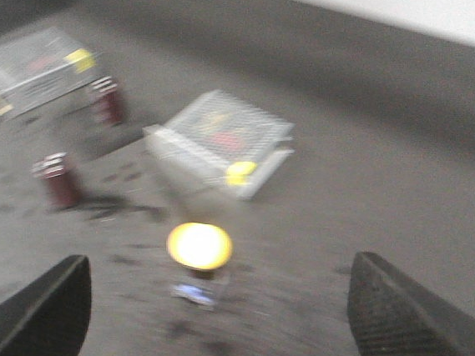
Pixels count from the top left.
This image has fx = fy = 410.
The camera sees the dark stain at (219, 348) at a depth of 33.5 cm.
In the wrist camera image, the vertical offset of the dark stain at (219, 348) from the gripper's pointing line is 17.7 cm down.
